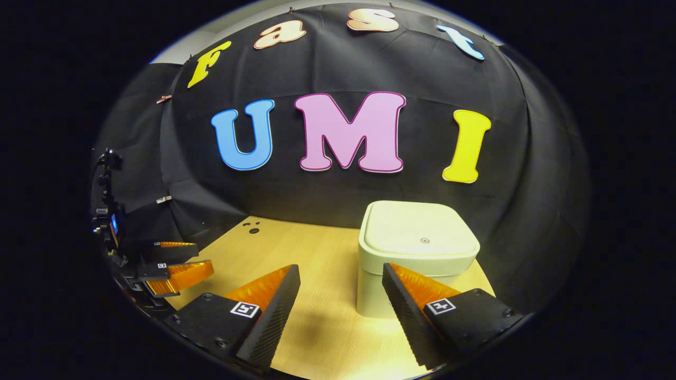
Input: Depth estimate for the surface at (291, 183), please. Don't use digits.
Output: sixty-four centimetres
Input: Estimate how far from the lens the surface at (395, 211) is. Don't use digits.
Output: thirty-three centimetres
Input: The surface at (340, 280) — depth? Don't use digits.
Output: forty-six centimetres
Input: If you measured from the camera, how much farther would the surface at (306, 95) be than the surface at (260, 292)? Don't use digits.
Output: thirty-seven centimetres
Input: Say which is more distant from the camera: the surface at (366, 301) or the surface at (423, 100).
Output: the surface at (423, 100)
